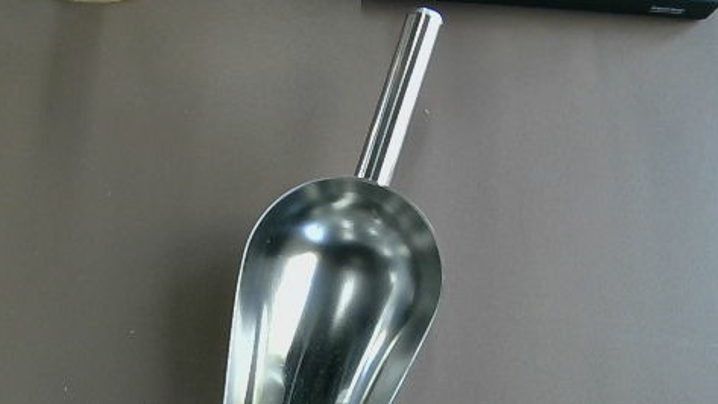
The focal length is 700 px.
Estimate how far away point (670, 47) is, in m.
0.411
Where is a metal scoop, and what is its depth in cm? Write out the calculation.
Location: (339, 284)
Edges: (258, 221), (439, 257)
Apparent size = √((439 − 258)² + (257 − 221)²) = 185 px
Actual size ≈ 8.8 cm
Distance from the camera = focal length × actual size / apparent size = 700 × 8.8 / 185 = 33.3 cm
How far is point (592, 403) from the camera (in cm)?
36.1
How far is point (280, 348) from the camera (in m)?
0.344
